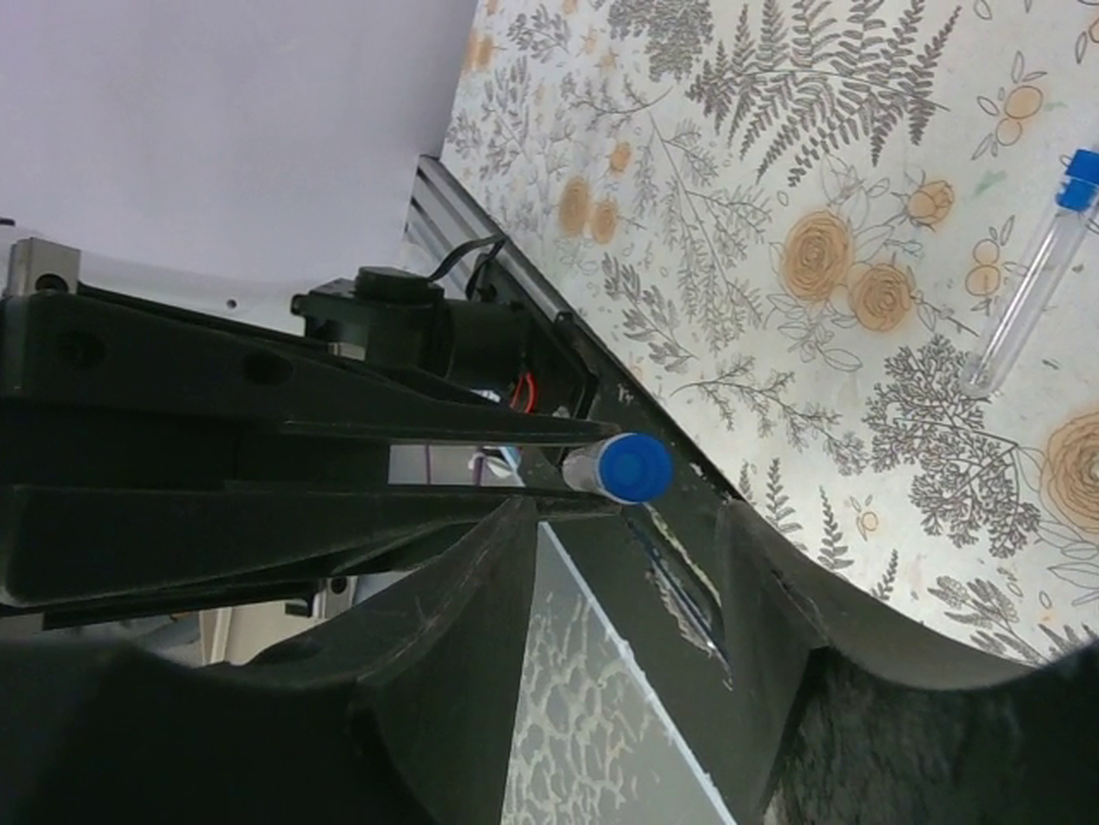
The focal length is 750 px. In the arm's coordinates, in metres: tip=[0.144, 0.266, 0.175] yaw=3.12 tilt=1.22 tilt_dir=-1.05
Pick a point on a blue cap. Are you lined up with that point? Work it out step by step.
Blue cap: at (636, 464)
Spot straight below the gripper: (1046, 491)
Error right in the picture ≈ 0.009 m, after correcting for the viewing angle (in raw pixels, the point is left of the landing spot)
Error up in the picture ≈ 0.009 m
Picture right, in the arm's axes = (cos(yaw), sin(yaw)) = (cos(3.12), sin(3.12)) = (-1.000, 0.022)
Picture up, in the arm's axes = (-sin(yaw), cos(yaw)) = (-0.022, -1.000)
Move = error right × picture right + error up × picture up = 0.009 × (-1.000, 0.022) + 0.009 × (-0.022, -1.000) = (-0.009, -0.009) m
Target = tip + move = (0.144, 0.266) + (-0.009, -0.009) = (0.135, 0.257) m
Distance to move = √((-0.009)² + (-0.009)²) = 0.013 m
Lined up (within 0.02 m)? 0.013 < 0.02, so yes
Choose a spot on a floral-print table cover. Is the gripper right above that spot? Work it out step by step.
Floral-print table cover: at (766, 167)
Spot straight below the gripper: (1046, 491)
Error right in the picture ≈ -0.121 m
Error up in the picture ≈ 0.149 m
Picture right, in the arm's axes = (cos(yaw), sin(yaw)) = (cos(3.12), sin(3.12)) = (-1.000, 0.022)
Picture up, in the arm's axes = (-sin(yaw), cos(yaw)) = (-0.022, -1.000)
Move = error right × picture right + error up × picture up = -0.121 × (-1.000, 0.022) + 0.149 × (-0.022, -1.000) = (0.118, -0.152) m
Target = tip + move = (0.144, 0.266) + (0.118, -0.152) = (0.262, 0.114) m
Distance to move = √(0.118² + (-0.152)²) = 0.192 m
Lined up (within 0.02 m)? 0.192 ≥ 0.02, so no
